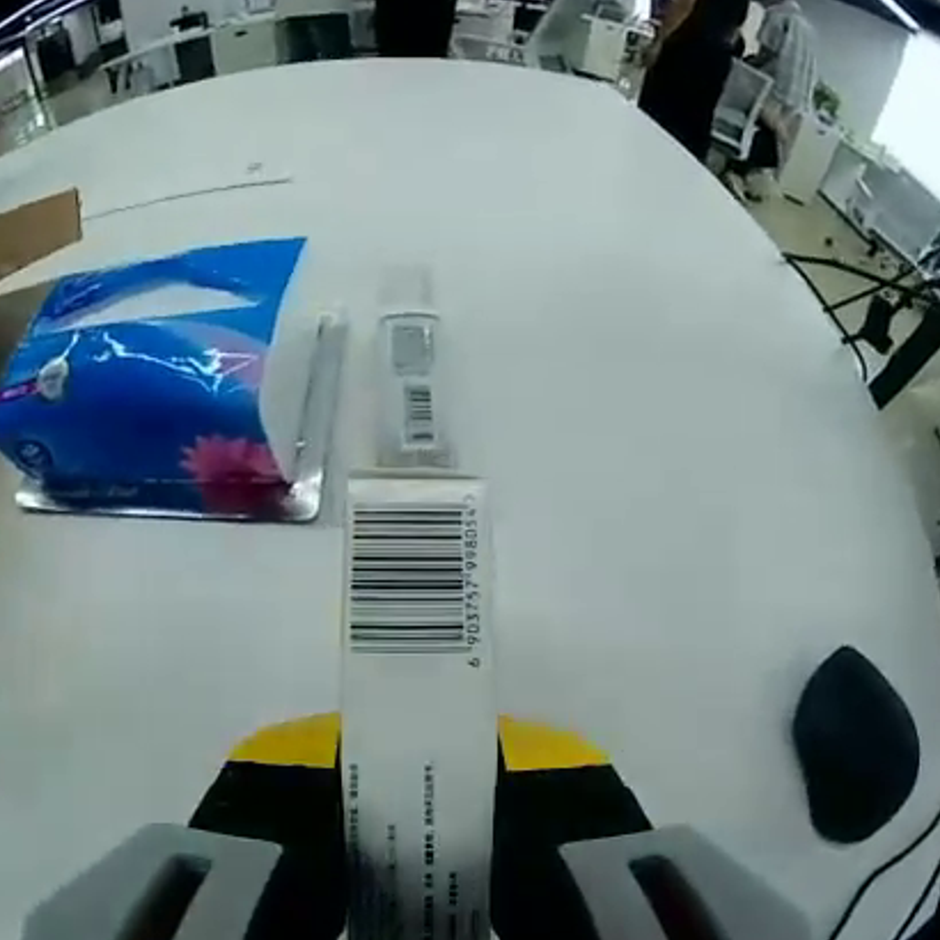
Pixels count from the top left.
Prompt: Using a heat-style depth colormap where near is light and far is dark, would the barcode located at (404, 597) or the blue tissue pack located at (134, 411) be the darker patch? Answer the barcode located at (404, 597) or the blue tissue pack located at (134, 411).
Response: The blue tissue pack.

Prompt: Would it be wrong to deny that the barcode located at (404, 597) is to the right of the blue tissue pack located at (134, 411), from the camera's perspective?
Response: Yes.

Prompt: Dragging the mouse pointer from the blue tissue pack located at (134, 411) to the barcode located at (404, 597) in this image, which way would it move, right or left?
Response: Right.

